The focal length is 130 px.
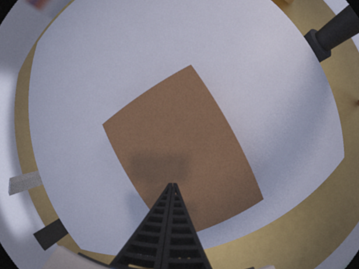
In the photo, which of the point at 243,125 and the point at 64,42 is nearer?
the point at 243,125

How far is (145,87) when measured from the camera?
0.213 m

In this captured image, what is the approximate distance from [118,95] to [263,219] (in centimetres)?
38.0

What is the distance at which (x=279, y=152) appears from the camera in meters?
0.185

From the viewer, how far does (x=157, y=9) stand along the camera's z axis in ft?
0.672

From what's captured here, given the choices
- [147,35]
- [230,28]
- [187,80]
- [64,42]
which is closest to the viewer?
[187,80]

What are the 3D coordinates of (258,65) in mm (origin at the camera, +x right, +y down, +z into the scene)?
(143, -125, 184)

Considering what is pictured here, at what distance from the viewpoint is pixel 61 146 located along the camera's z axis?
0.252 metres

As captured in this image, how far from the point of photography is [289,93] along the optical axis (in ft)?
0.581

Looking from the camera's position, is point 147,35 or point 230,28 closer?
point 230,28

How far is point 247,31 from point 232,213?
1.083ft

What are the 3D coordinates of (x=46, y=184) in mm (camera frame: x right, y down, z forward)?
(-493, 184, 281)

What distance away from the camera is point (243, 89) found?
7.51 inches

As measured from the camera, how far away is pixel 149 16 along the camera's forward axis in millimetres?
208

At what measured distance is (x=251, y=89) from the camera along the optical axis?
0.189m

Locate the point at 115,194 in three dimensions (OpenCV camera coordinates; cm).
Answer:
(-13.3, 12.4, 23.0)

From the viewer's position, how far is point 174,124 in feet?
0.534

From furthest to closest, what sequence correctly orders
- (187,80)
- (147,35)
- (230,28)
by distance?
(147,35) → (230,28) → (187,80)

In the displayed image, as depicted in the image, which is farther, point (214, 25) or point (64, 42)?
point (64, 42)

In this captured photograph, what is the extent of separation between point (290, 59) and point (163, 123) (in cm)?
28.9

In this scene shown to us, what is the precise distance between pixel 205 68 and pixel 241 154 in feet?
0.486

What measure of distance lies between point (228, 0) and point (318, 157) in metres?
0.419
